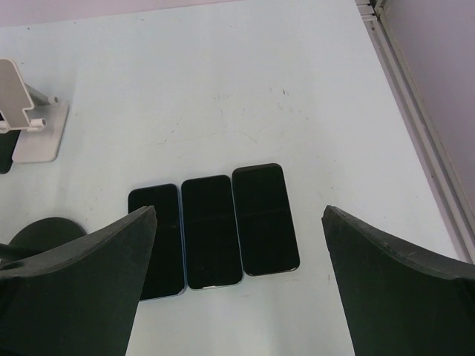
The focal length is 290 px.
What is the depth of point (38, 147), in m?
0.439
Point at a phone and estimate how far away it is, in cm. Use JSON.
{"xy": [269, 248], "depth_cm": 36.3}
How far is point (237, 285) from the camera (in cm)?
35.3
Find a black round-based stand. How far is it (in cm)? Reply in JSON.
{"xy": [47, 233], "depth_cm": 37.5}
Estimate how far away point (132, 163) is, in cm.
42.7
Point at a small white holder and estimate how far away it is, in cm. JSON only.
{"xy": [17, 109], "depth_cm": 39.4}
